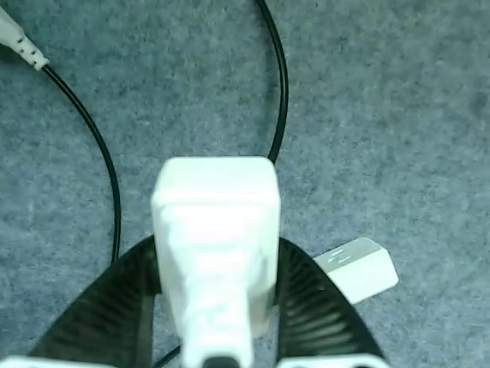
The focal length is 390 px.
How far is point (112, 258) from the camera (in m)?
0.214
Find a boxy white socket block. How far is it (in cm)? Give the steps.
Pixel: (359, 266)
Endpoints: (345, 243), (370, 296)
Size in pixels = √((370 − 345)² + (296 − 243)²) = 59 px
True size ≈ 3.2 cm
Depth = focal length × true size / size in pixels = 390 × 3.2 / 59 = 21.2 cm
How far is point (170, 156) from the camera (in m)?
0.211
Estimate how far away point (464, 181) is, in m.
0.221
